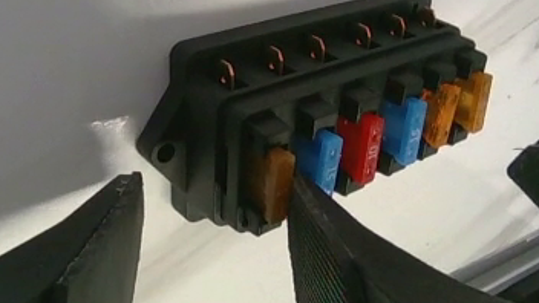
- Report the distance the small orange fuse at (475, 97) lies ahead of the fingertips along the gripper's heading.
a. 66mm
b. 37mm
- b.
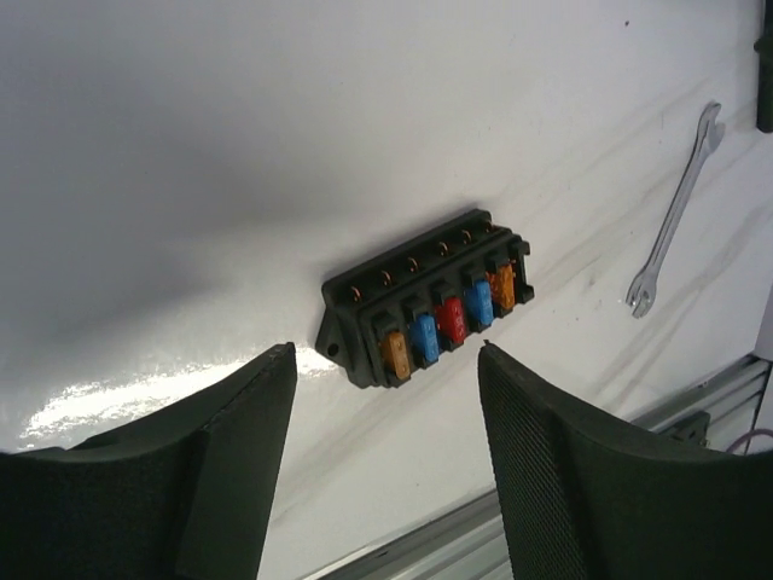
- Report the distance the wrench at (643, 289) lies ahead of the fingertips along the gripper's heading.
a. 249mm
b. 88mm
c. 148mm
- c.
